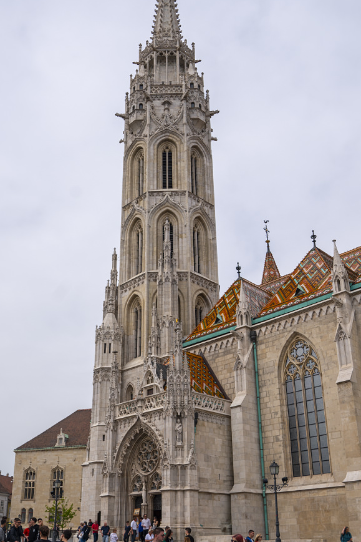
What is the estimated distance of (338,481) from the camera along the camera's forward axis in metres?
23.4

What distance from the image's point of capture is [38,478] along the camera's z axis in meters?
52.1

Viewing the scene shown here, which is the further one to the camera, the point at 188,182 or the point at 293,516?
the point at 188,182

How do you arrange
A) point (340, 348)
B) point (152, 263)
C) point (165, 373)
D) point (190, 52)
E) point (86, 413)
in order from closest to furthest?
point (340, 348) < point (165, 373) < point (152, 263) < point (190, 52) < point (86, 413)

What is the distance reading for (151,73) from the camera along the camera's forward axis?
46.1m

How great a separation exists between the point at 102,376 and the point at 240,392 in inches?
407

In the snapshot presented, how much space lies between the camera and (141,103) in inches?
1747

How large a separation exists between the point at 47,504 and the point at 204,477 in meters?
30.4

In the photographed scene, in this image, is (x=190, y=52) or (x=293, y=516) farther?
(x=190, y=52)

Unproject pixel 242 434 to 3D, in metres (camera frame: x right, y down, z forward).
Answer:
(2.93, 7.68, 26.03)

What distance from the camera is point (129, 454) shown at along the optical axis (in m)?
28.2

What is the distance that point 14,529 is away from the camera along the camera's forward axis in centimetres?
1673

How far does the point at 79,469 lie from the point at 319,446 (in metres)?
32.5

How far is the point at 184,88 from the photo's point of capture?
4425 centimetres

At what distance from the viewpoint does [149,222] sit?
127 ft

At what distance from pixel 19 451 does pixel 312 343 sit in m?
38.0

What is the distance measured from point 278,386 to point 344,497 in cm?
590

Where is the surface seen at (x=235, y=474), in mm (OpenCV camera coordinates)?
(2546, 9445, 25585)

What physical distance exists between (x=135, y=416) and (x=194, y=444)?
4123 mm

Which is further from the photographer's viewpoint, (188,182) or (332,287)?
(188,182)

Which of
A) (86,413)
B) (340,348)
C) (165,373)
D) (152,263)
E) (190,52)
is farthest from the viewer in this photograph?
(86,413)

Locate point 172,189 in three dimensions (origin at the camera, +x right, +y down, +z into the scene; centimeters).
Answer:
(-59, -586, 4039)

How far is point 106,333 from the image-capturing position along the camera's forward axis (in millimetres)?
35853
